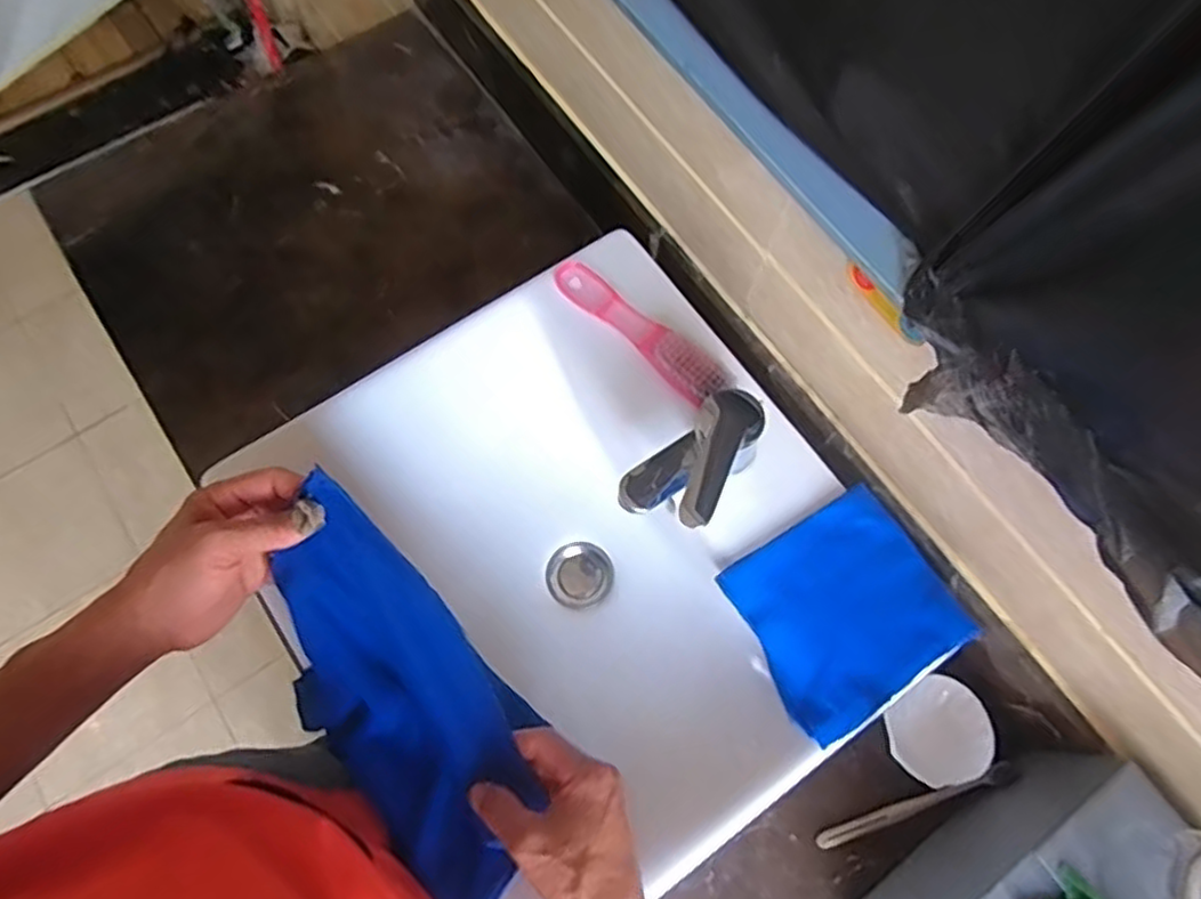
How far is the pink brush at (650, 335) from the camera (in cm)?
65.6
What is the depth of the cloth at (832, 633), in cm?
59.2
